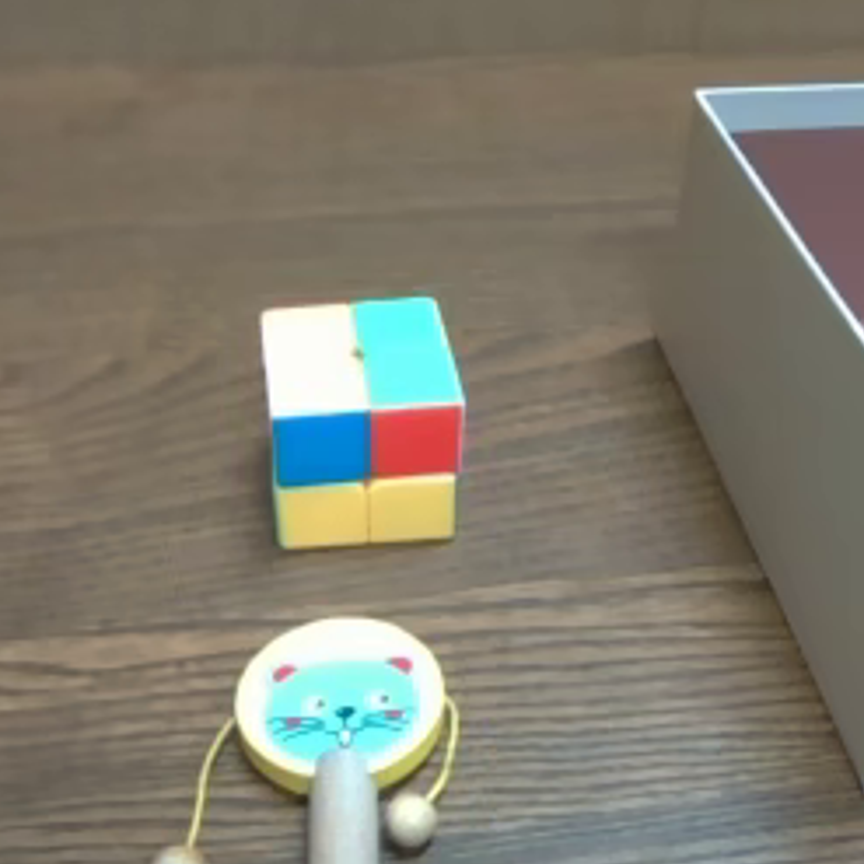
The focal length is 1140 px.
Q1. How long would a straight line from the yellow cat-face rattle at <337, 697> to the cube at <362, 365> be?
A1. 3.4 inches

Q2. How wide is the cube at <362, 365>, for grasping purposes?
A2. 1.9 inches

